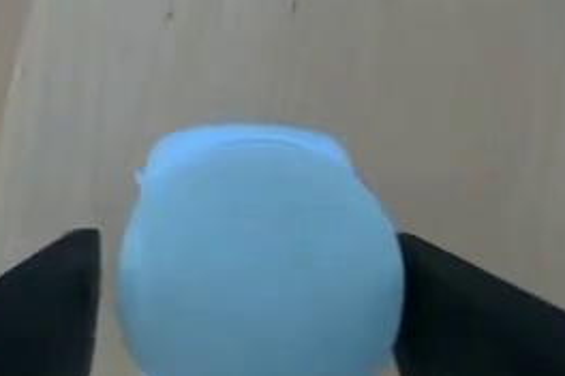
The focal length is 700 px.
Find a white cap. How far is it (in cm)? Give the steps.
Pixel: (257, 259)
Opposite edges: (120, 277), (403, 277)
Apparent size = 403 − 120 = 283 px
True size ≈ 3.9 cm
Distance from the camera = focal length × true size / apparent size = 700 × 3.9 / 283 = 9.6 cm
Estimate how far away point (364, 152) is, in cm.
17.6
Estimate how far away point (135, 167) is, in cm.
17.8
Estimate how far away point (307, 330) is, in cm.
9.3
